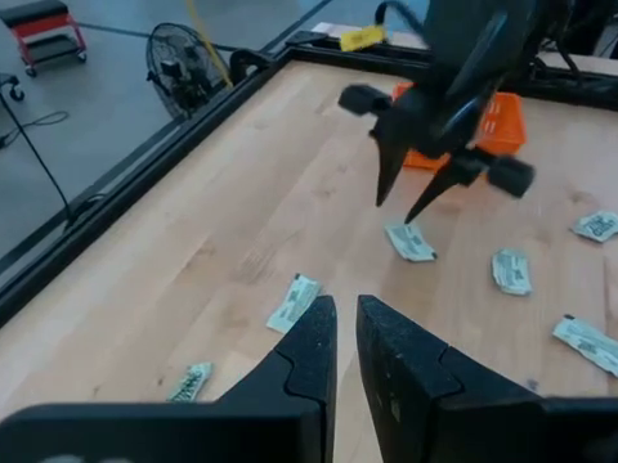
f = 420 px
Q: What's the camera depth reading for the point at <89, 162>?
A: 202.3 cm.
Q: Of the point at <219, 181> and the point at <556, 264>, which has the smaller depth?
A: The point at <556, 264>.
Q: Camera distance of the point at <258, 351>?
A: 34.6 cm.
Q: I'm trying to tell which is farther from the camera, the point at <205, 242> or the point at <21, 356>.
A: The point at <205, 242>.
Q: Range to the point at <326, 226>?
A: 44.8 cm.
